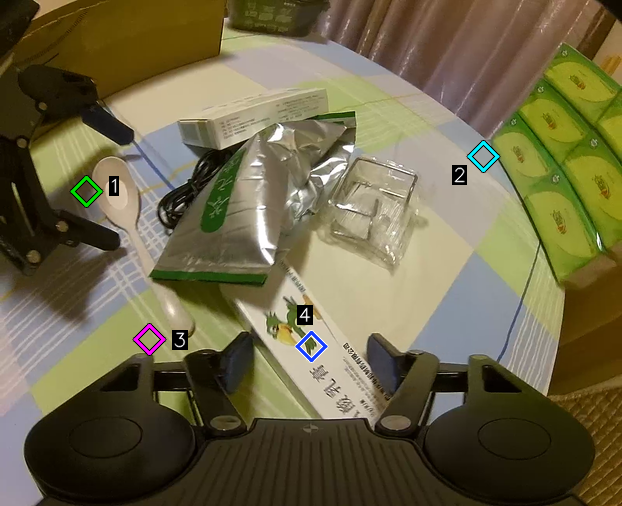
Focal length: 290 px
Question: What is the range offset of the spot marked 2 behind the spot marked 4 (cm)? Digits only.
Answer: 21.7

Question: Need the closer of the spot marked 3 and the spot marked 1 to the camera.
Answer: spot marked 3

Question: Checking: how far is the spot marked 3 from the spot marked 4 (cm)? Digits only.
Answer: 9.6

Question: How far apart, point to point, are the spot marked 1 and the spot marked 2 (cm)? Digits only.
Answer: 49.4

